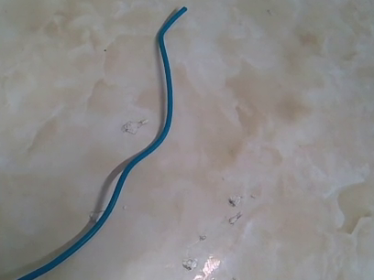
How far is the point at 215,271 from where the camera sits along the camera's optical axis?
18.8 cm

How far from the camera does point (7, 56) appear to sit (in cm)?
17.2

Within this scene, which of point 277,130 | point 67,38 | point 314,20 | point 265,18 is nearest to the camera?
point 67,38

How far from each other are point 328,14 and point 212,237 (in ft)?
0.733

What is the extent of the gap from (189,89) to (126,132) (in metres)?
0.053

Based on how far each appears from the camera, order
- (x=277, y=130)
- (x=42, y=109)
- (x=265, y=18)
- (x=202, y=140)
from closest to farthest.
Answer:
(x=42, y=109) < (x=202, y=140) < (x=277, y=130) < (x=265, y=18)

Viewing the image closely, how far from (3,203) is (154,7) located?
14.9cm

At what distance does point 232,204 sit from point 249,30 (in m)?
0.127

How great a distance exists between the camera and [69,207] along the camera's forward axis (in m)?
0.162

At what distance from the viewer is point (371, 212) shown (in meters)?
0.263

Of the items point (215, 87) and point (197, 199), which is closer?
point (197, 199)

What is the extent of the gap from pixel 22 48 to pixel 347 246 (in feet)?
0.749

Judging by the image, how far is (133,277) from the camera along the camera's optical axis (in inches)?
6.51

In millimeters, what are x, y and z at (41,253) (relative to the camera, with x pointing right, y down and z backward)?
(-64, 50, -149)

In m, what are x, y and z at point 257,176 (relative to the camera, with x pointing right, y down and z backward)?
(0.042, 0.022, -0.224)

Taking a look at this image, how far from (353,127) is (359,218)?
2.70 inches

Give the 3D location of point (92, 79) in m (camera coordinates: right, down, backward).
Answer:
(-0.051, -0.032, -0.191)

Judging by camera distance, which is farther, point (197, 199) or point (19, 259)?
point (197, 199)

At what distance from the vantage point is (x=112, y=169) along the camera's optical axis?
179 mm

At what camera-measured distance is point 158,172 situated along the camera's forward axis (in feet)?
0.628

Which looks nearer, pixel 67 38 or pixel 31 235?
pixel 31 235

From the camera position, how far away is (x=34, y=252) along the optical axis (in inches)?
5.80

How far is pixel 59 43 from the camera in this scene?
0.617 feet
